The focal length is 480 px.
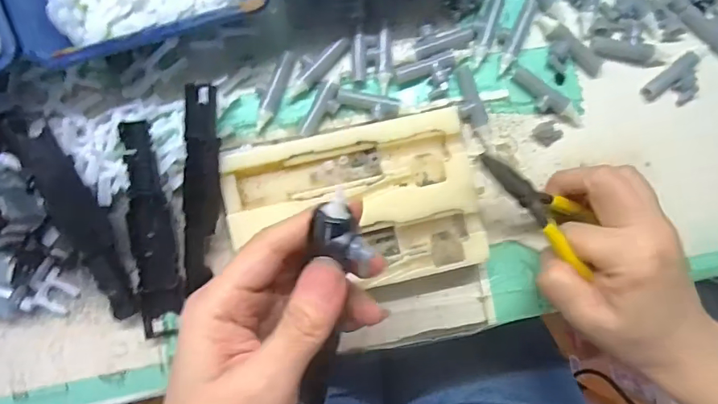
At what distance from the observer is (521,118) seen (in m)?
0.294

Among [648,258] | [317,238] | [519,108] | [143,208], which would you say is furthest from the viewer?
[519,108]

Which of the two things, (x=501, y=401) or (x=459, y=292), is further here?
(x=501, y=401)

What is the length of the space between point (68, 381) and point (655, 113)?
1.270 ft

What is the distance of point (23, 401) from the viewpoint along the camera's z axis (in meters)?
0.267

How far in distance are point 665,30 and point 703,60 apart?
0.106 ft

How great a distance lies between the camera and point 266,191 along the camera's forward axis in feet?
0.888

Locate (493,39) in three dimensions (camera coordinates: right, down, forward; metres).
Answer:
(0.083, -0.100, 0.293)

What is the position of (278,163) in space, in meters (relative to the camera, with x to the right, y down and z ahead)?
(-0.045, -0.021, 0.266)

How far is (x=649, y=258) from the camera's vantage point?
0.232 meters

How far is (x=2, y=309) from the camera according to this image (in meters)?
0.258

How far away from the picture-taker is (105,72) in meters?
0.277

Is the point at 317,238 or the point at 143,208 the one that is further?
the point at 143,208

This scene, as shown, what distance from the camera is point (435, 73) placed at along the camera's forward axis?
11.09 inches

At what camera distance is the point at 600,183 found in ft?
0.828

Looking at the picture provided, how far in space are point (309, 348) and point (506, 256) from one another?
0.514ft

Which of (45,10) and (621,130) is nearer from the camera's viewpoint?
(45,10)

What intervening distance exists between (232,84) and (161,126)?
0.153ft

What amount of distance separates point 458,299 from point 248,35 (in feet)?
0.659

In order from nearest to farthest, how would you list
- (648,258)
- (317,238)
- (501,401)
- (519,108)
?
(317,238)
(648,258)
(519,108)
(501,401)

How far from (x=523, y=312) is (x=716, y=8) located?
0.748 ft

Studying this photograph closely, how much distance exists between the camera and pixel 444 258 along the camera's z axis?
27.0 cm

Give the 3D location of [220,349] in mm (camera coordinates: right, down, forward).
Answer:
(-50, 54, 173)
